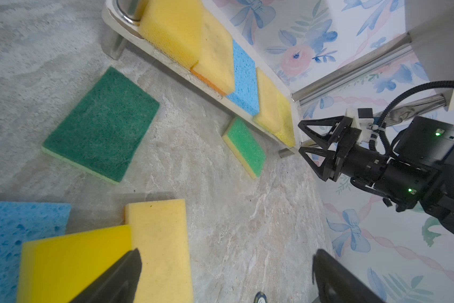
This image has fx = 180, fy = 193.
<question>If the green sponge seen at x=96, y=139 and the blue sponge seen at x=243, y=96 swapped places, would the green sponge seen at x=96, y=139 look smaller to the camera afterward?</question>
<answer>yes</answer>
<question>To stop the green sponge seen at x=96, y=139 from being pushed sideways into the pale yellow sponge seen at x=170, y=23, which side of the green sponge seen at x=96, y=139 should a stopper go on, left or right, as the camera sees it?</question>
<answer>right</answer>
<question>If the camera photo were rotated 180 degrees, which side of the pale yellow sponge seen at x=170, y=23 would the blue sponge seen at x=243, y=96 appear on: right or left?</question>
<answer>left</answer>
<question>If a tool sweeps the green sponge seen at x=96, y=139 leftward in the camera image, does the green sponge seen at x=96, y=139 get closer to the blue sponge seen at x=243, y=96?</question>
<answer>no</answer>
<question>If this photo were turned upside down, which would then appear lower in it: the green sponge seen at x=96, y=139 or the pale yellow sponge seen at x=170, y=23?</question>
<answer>the pale yellow sponge</answer>
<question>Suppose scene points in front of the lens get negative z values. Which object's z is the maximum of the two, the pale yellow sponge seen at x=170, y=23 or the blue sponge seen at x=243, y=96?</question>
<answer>the pale yellow sponge</answer>
